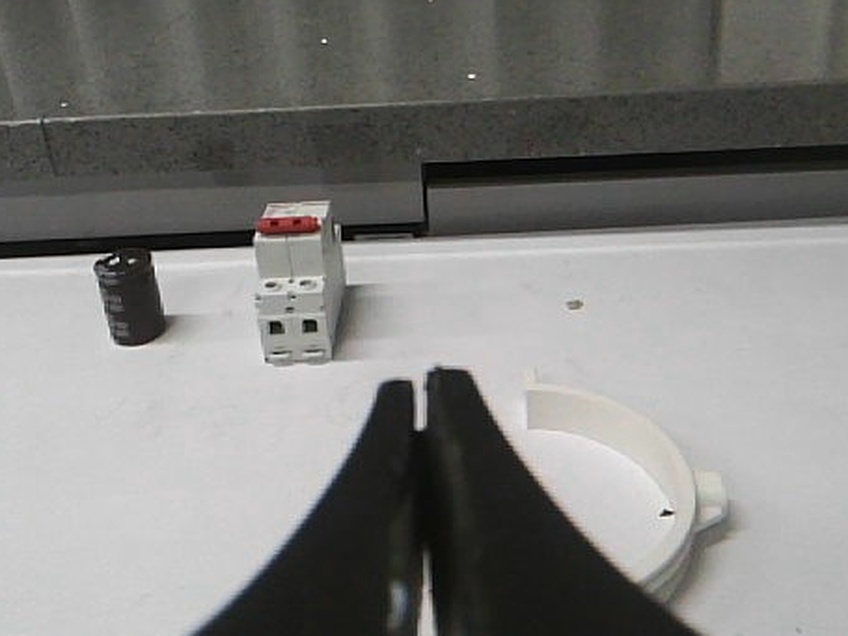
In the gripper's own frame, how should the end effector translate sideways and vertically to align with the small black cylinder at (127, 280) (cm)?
left: 15.9, down: 14.2
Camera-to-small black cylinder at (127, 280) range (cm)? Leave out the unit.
48.7
